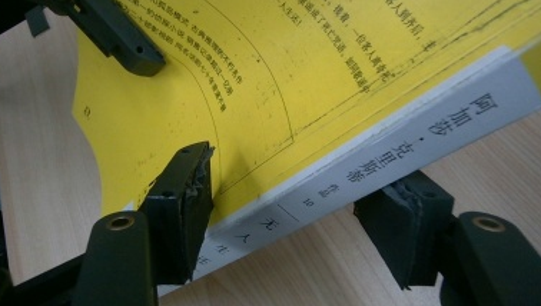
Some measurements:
**Give me the depth of the point at (525, 135).
(A) 19 centimetres
(B) 13 centimetres**
(A)

**nearer the camera? the point at (278, 300) or the point at (245, 223)
(A) the point at (245, 223)
(B) the point at (278, 300)**
(A)

**Seen from the camera, which is farther off, the point at (248, 278) or the point at (231, 47)?
(A) the point at (231, 47)
(B) the point at (248, 278)**
(B)

